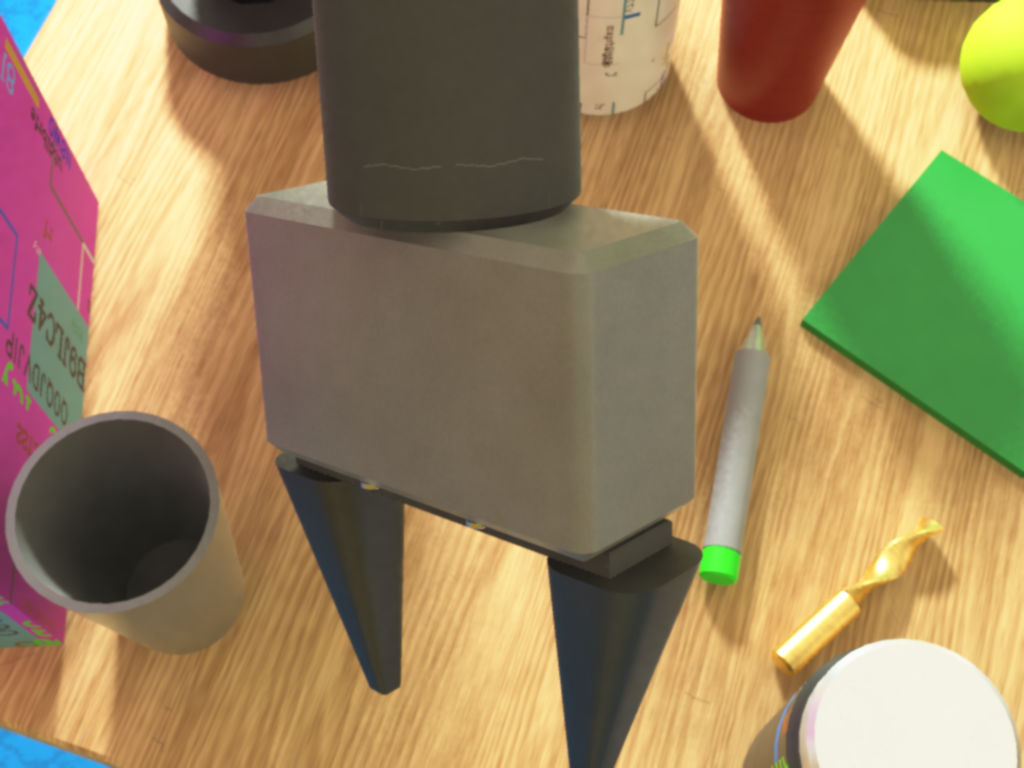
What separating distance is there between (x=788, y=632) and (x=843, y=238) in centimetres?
17.7

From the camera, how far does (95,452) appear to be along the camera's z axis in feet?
1.53

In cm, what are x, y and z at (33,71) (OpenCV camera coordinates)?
(-22.0, -14.3, 63.4)

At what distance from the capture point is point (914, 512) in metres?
0.55

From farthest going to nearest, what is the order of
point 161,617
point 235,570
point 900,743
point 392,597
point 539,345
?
point 235,570 → point 161,617 → point 900,743 → point 392,597 → point 539,345

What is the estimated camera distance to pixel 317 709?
518 mm

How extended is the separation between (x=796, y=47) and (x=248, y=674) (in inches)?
13.01

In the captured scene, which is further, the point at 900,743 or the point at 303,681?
the point at 303,681

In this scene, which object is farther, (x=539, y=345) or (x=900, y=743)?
(x=900, y=743)

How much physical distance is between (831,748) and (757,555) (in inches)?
5.90

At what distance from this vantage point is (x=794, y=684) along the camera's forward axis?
52.2cm

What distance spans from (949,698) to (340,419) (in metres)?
0.21

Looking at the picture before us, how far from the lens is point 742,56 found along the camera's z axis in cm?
58.5

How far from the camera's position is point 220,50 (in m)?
0.61

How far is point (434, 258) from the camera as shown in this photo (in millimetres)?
278

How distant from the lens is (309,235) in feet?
0.99

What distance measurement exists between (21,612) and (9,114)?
0.579 ft

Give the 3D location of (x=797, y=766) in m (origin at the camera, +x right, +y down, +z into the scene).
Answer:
(0.085, 0.114, 0.412)

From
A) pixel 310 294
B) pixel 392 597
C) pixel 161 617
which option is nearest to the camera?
pixel 310 294

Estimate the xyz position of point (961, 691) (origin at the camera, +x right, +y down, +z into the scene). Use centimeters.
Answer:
(13.1, 9.0, 40.3)

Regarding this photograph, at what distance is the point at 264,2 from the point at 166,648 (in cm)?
28.3

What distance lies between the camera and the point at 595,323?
258 mm
